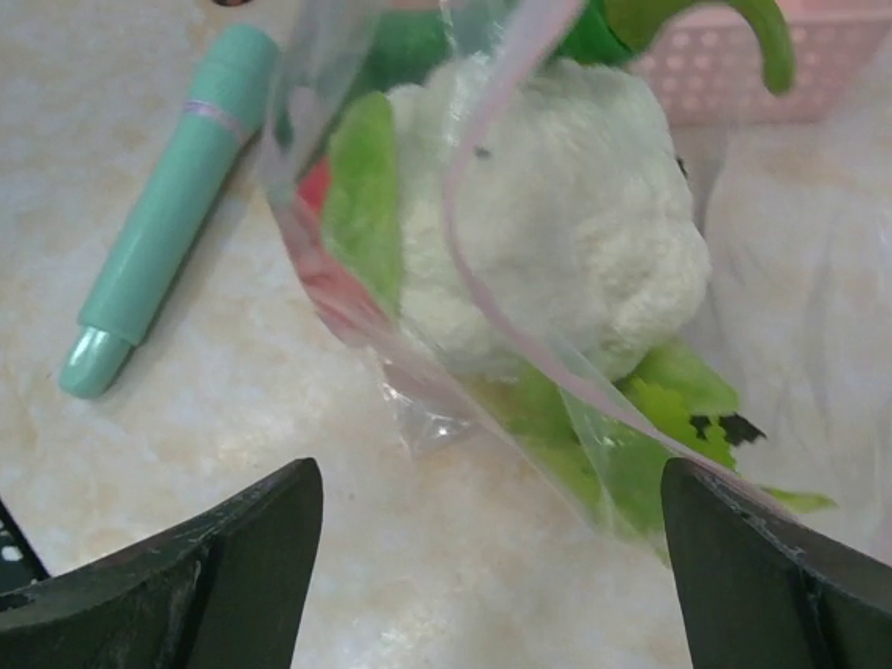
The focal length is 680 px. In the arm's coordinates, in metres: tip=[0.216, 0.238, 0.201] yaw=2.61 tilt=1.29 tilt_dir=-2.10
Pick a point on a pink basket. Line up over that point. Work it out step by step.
Pink basket: pixel (701, 63)
Going straight down, the gripper lands at: (506, 585)
Error right in the picture ≈ 0.107 m
Error up in the picture ≈ 0.265 m
Picture right, in the arm's axes = (cos(yaw), sin(yaw)) = (cos(2.61), sin(2.61)) = (-0.862, 0.507)
Picture up, in the arm's axes = (-sin(yaw), cos(yaw)) = (-0.507, -0.862)
Move = error right × picture right + error up × picture up = 0.107 × (-0.862, 0.507) + 0.265 × (-0.507, -0.862) = (-0.227, -0.174) m
Target = tip + move = (0.216, 0.238) + (-0.227, -0.174) = (-0.011, 0.064) m
Length of the move = √((-0.227)² + (-0.174)²) = 0.286 m
Already lined up (within 0.02 m)? 0.286 ≥ 0.02, so no
